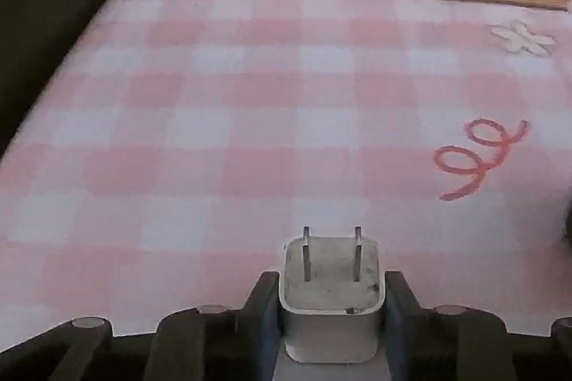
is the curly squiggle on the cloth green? no, it's red
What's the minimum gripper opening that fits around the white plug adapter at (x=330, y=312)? ~2.4 centimeters.
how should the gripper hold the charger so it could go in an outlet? by the sides, prongs clear
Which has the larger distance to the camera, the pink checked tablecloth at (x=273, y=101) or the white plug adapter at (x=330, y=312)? The pink checked tablecloth.
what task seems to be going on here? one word grasping
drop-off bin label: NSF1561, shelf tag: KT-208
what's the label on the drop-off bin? NSF1561
